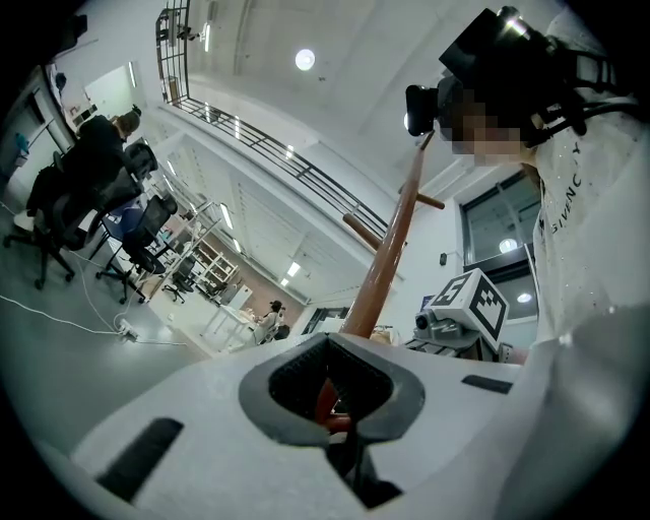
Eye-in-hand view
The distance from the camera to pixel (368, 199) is 3.50 meters.
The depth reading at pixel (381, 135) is 2.96 meters.
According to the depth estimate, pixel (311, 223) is 2.44 meters from the camera.
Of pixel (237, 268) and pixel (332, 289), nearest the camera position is pixel (332, 289).
